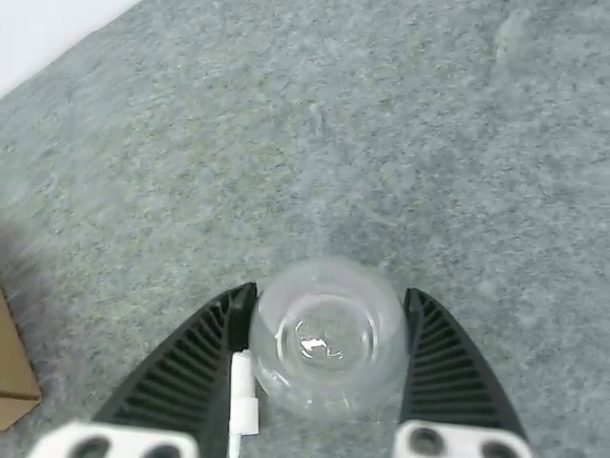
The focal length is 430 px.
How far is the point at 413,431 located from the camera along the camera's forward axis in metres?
0.076

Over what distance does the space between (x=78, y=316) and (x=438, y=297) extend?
0.751 ft

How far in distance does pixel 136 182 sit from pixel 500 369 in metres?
0.276

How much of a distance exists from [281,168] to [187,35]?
19.1cm

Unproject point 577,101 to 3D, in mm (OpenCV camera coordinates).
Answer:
(171, -83, 280)

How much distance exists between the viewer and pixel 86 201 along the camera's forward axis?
330 millimetres

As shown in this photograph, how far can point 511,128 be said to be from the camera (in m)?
0.281

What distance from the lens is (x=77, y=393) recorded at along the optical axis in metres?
0.258

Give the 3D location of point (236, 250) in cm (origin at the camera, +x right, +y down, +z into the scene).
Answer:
(-5.1, 1.3, 28.1)

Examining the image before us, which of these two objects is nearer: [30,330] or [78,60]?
[30,330]

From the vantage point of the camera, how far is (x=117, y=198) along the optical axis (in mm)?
324

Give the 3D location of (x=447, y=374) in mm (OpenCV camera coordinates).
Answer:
(29, 32, 95)

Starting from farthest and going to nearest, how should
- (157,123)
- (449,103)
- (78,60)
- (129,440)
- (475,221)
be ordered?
(78,60), (157,123), (449,103), (475,221), (129,440)

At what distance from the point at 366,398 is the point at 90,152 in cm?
32.8

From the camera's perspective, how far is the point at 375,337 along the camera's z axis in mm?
120

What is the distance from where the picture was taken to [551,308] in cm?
22.5

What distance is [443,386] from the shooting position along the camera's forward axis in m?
0.091

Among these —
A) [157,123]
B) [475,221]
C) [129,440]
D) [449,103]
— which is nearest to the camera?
[129,440]

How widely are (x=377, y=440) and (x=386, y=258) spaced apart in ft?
0.322

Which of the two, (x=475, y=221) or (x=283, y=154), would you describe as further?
(x=283, y=154)

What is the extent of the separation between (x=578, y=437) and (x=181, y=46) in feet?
1.341

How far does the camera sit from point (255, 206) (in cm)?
29.4

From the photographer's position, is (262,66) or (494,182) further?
(262,66)
